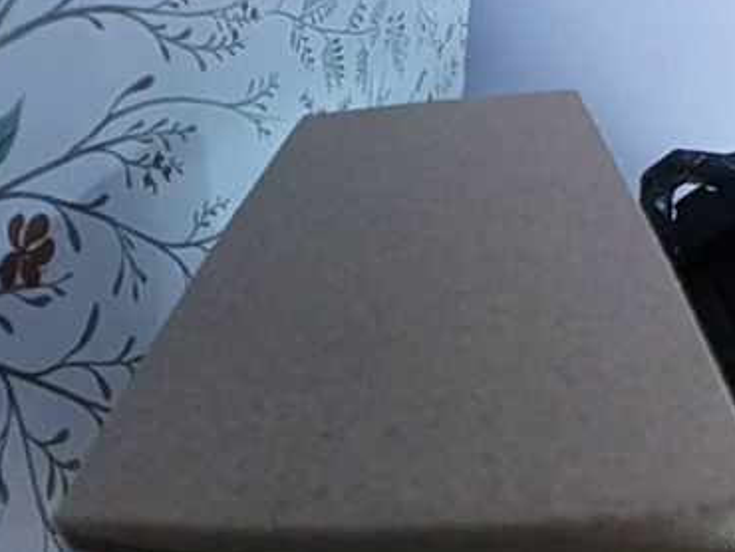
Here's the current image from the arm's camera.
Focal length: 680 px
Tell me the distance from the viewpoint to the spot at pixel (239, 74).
18.9 centimeters
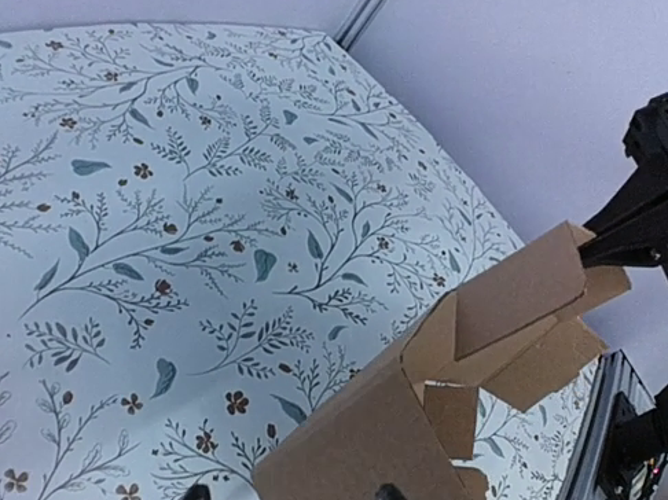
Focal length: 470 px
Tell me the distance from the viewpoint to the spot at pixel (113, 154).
34.8 centimeters
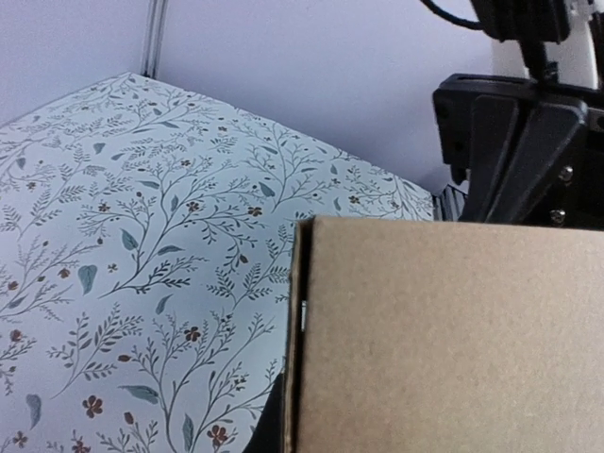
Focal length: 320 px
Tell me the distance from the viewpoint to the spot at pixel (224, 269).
31.2 centimeters
